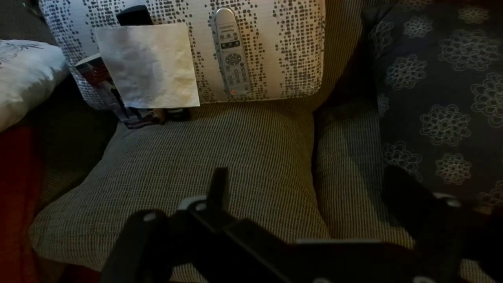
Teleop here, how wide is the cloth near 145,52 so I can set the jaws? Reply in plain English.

I'd estimate 16.3 cm.

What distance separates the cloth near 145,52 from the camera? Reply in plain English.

I'd estimate 54.1 cm.

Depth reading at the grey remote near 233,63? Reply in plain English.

Looks like 54.5 cm.

